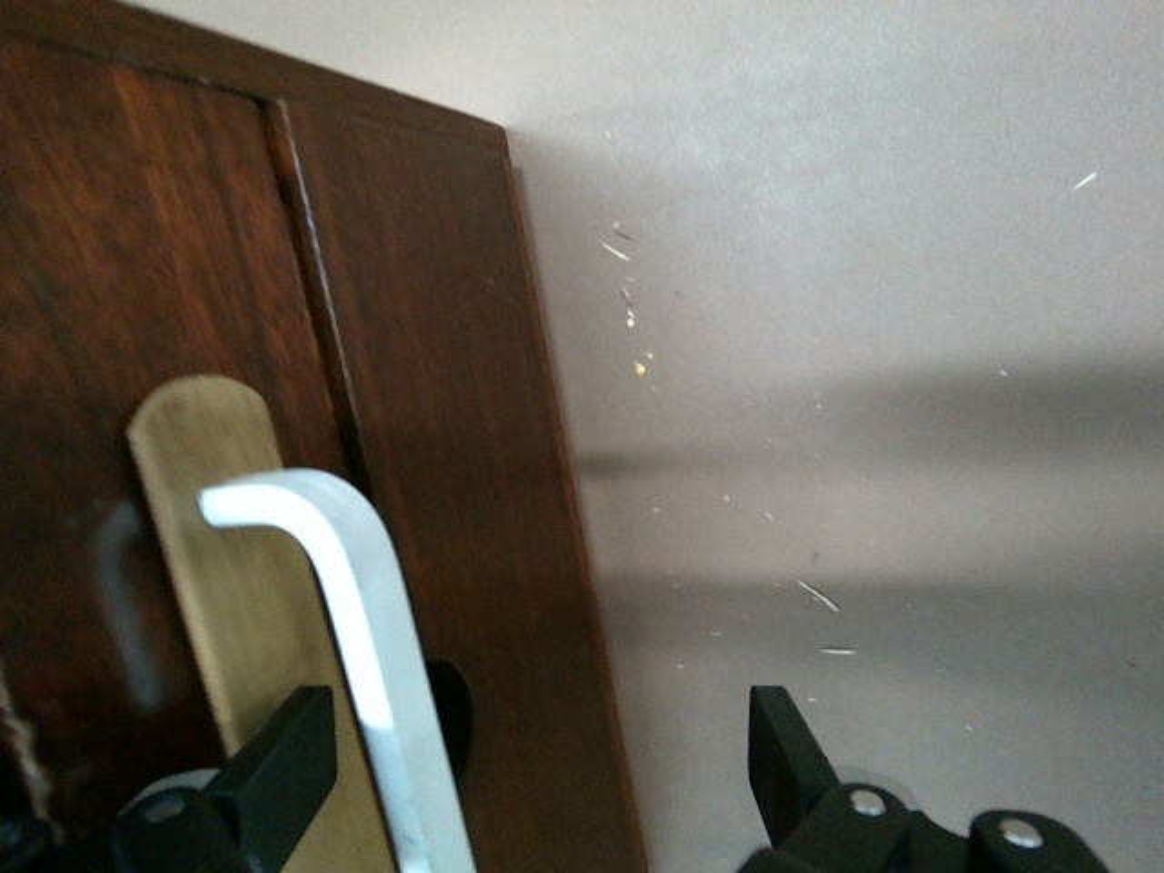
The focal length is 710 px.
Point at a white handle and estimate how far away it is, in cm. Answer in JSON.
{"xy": [310, 504], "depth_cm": 12.4}
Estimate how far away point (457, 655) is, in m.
0.20
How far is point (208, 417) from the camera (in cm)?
13.4
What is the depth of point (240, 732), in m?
0.13
